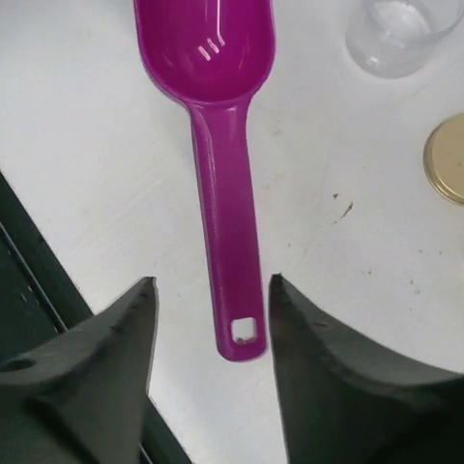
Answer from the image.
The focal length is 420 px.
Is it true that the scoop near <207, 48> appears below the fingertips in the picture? no
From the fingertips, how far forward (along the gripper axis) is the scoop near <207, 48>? 8.8 centimeters
